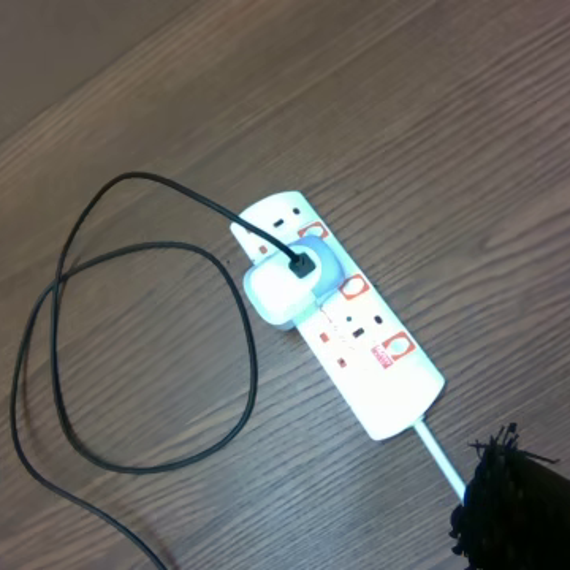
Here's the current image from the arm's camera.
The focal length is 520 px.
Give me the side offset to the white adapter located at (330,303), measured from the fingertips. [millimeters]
right by 74 mm
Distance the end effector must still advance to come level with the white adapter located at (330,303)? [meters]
about 0.270 m
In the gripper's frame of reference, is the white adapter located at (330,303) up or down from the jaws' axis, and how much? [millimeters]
down by 101 mm
